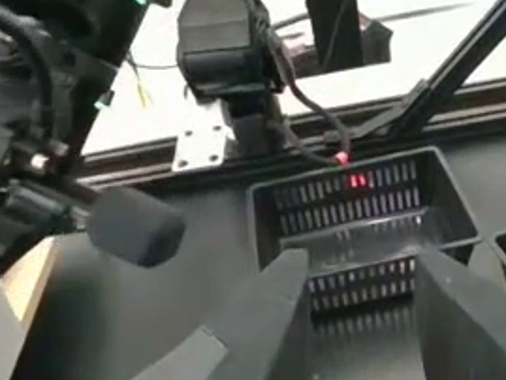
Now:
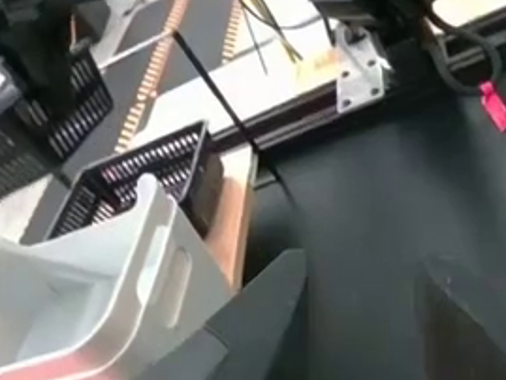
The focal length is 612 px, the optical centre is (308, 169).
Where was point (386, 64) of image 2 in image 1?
[230, 134]
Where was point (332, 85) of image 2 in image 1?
[170, 141]
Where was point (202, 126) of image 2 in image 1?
hidden
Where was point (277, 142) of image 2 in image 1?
[104, 186]
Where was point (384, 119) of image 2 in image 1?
[218, 186]
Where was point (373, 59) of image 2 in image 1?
[219, 125]
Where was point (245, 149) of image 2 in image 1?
hidden
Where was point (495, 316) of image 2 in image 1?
on the gripper
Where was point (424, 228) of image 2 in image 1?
hidden
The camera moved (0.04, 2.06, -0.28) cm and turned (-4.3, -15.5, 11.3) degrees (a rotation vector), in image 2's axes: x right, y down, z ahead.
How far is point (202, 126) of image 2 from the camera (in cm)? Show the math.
Match in image 1: hidden, so can't triangulate
Estimated depth ≈ 53.3 cm
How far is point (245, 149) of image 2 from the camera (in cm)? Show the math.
Match in image 1: hidden, so can't triangulate
Estimated depth ≈ 58.6 cm
